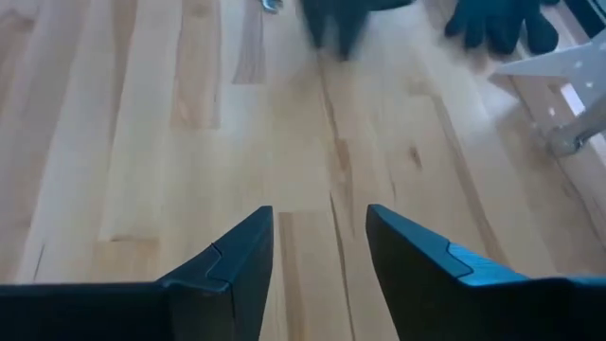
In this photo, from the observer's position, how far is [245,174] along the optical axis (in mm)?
255

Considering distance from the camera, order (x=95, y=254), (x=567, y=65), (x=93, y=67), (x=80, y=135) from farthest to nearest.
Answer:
1. (x=567, y=65)
2. (x=93, y=67)
3. (x=80, y=135)
4. (x=95, y=254)

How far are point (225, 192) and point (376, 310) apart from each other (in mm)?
143

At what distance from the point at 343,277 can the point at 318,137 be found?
0.119 metres

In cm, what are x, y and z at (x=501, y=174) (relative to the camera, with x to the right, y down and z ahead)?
(18.3, 0.6, 28.3)

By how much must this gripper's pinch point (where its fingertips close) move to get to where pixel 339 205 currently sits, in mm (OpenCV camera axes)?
(20, 12, 144)

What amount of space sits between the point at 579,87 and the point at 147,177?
0.412 metres

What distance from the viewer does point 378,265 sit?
97mm

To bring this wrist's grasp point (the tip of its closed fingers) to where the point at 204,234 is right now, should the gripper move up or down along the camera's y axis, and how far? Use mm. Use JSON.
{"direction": "down", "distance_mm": 31}

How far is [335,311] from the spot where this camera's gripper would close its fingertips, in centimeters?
13.8

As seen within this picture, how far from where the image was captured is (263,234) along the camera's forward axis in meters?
0.088

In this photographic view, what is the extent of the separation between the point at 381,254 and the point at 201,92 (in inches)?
9.59

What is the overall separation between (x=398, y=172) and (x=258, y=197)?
0.123m

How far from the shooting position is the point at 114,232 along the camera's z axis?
0.224 meters

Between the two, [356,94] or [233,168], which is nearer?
[233,168]

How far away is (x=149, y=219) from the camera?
23.1 centimetres

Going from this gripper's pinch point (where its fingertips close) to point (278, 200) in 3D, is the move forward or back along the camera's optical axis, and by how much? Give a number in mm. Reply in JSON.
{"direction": "forward", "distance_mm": 140}

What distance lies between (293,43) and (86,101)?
0.659 feet

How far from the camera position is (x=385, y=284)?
0.091m

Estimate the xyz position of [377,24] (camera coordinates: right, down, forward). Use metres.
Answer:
(0.086, -0.165, 0.352)

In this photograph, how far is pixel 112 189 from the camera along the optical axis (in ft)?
0.778

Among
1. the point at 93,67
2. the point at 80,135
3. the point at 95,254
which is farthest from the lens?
the point at 93,67

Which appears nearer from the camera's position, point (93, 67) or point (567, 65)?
point (93, 67)

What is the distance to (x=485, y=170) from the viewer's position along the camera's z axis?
28.3 cm

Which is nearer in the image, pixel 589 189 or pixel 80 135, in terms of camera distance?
pixel 80 135

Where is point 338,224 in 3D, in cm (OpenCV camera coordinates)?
(2.8, 4.5, 24.6)

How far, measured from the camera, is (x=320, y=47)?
0.326 metres
